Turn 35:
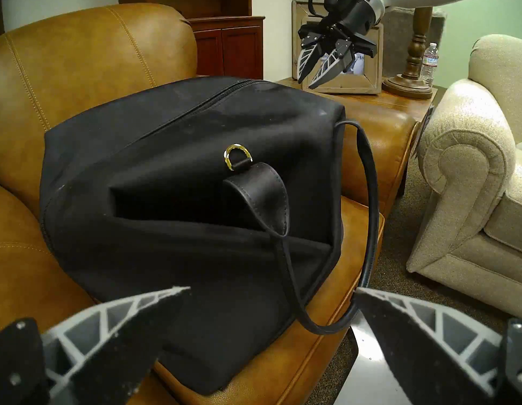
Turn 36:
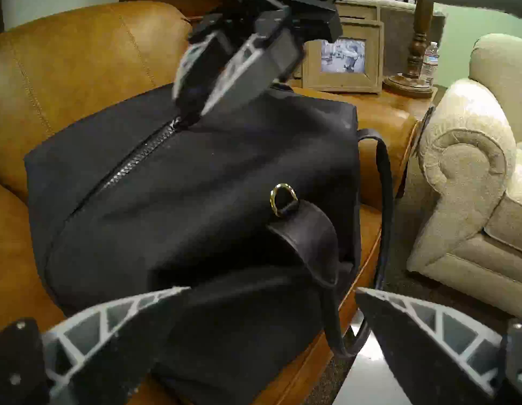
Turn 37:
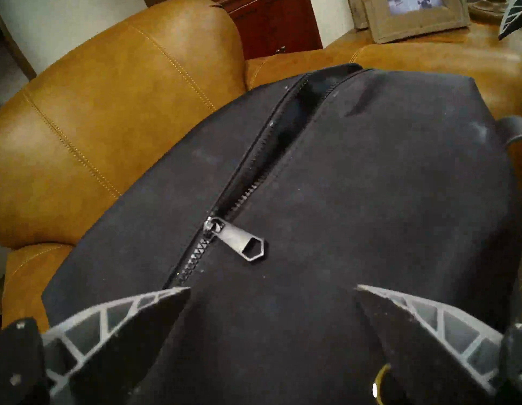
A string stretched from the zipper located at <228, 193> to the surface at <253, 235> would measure 35 mm.
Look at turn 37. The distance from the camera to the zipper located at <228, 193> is 149 mm.
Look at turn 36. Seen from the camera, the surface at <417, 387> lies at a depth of 65 mm.
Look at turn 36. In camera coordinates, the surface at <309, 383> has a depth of 346 mm.
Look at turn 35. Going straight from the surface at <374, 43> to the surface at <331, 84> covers 567 mm.
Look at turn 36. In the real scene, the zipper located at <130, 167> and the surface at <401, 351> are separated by 206 mm, point to point.
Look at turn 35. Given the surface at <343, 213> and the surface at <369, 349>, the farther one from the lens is the surface at <369, 349>.
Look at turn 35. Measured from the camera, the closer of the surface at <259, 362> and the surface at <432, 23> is the surface at <259, 362>.
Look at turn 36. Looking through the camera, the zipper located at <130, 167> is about 199 mm away.
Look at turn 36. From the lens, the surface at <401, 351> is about 75 mm away.
